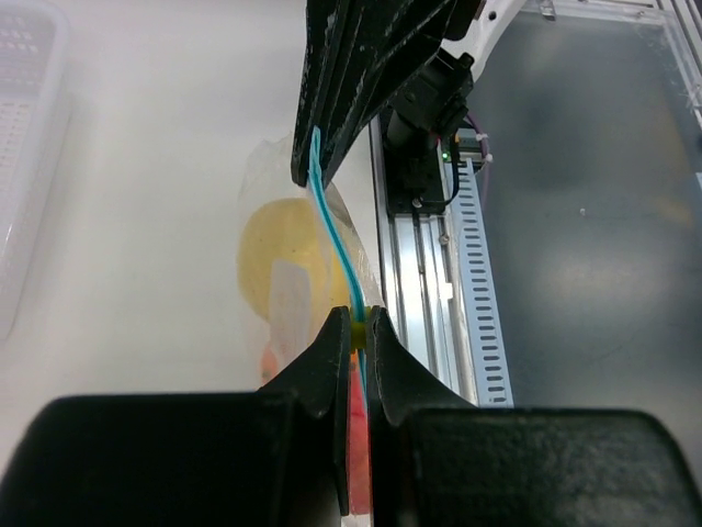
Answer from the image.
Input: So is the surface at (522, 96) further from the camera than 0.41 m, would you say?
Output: yes
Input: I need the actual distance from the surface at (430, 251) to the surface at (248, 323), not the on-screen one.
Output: about 0.218 m
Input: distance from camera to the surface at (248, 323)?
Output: about 0.433 m
